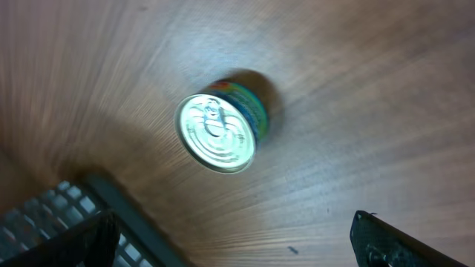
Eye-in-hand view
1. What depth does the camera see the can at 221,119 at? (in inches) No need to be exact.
7 inches.
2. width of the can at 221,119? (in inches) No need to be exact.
3 inches.
